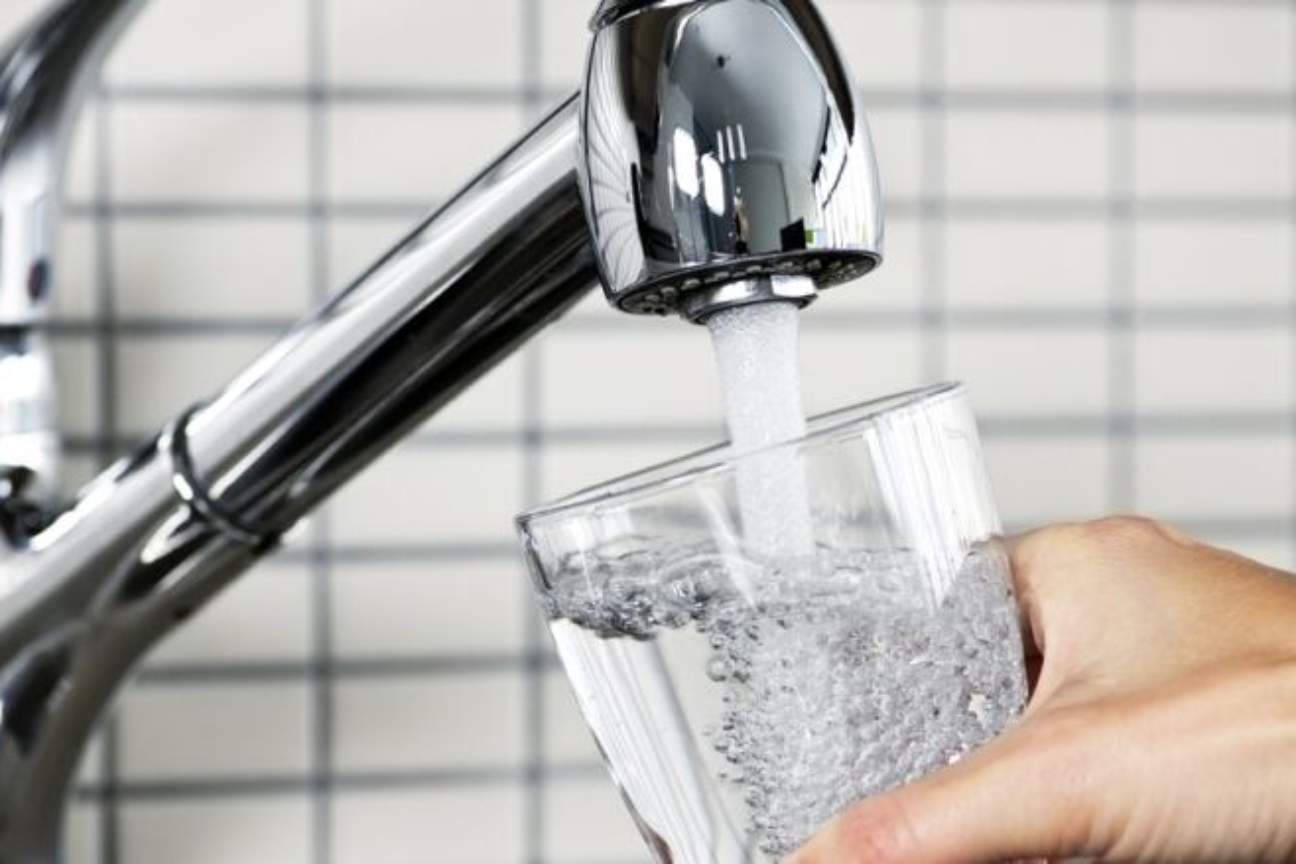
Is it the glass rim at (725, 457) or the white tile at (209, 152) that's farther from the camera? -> the white tile
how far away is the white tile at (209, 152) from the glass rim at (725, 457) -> approx. 0.252 m
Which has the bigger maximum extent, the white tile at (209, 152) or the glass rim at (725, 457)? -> the glass rim
